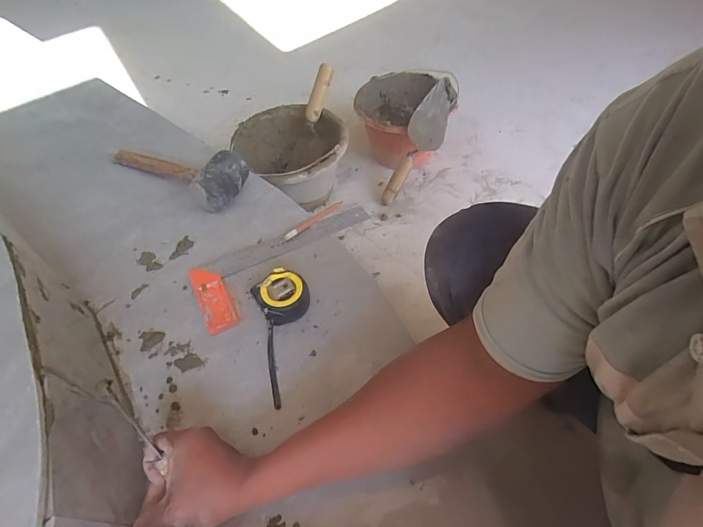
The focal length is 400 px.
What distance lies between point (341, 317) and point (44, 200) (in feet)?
1.868

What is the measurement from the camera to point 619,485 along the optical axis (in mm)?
318

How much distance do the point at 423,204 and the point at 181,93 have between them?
0.929 meters

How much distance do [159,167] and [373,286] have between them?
455mm

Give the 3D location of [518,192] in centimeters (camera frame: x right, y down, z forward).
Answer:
(39.1, -16.7, 92.8)

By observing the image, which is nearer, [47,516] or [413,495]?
[47,516]

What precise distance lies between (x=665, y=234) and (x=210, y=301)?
1.696 feet

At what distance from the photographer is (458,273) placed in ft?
1.266

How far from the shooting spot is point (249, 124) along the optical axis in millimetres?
897

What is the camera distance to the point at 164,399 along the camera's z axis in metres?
0.487

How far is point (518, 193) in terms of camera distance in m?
0.926

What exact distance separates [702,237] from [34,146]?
105.9cm

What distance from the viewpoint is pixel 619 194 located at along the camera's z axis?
22.2 cm

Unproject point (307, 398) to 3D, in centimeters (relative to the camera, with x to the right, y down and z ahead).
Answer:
(-5.3, 16.5, 48.2)

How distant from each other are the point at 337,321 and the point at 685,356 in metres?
0.401

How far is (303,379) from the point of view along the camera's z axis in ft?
1.638

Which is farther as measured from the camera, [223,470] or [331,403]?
[331,403]

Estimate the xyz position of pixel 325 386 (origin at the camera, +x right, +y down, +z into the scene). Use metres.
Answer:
(-0.033, 0.153, 0.492)

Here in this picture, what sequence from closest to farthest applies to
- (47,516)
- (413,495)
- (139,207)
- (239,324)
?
(47,516), (413,495), (239,324), (139,207)

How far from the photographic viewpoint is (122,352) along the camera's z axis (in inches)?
20.79

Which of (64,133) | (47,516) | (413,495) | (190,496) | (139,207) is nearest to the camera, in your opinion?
(47,516)

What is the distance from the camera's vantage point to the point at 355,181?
1.000 meters

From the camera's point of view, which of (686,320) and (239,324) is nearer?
(686,320)
